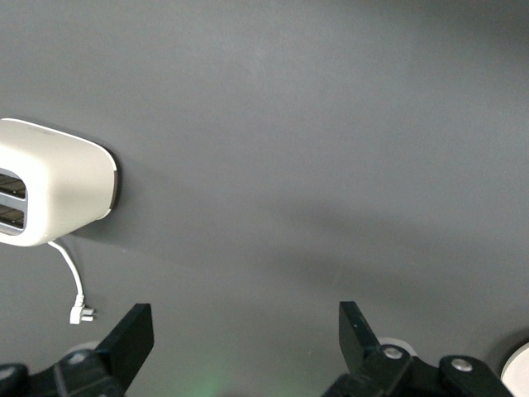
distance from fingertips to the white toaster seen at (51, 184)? about 37.0 centimetres
